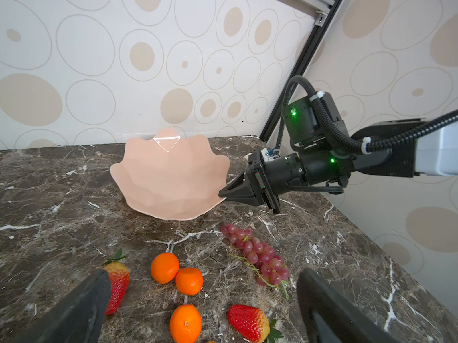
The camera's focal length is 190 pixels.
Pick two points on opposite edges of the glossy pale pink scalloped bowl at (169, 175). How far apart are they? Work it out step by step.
True size ≈ 23.6 cm
Opposite edges: (111, 165), (225, 182)
Size in the image = √((225 - 111)² + (182 - 165)²) = 115 px
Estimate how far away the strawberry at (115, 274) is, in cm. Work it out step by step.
True size ≈ 7.8 cm
Opposite edges: (114, 253), (118, 307)
Size in the image = √((118 - 114)² + (307 - 253)²) = 54 px
Depth = focal length × true size / size in the image = 190 × 7.8 / 54 = 27.4 cm
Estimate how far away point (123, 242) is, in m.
0.337
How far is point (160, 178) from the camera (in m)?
0.433
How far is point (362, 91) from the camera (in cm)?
56.0
